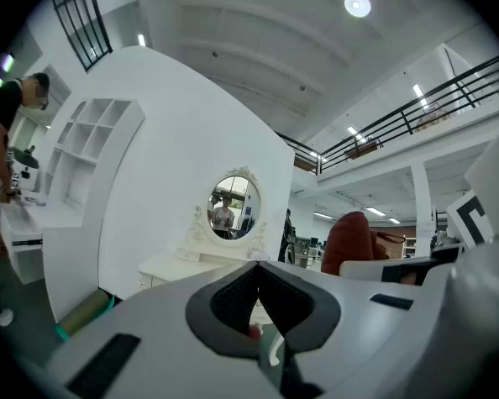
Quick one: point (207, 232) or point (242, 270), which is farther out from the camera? point (207, 232)
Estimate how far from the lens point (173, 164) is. 85.4 cm
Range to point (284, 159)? 117.3 cm
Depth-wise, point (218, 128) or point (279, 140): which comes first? point (218, 128)
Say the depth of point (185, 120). 91.5 cm
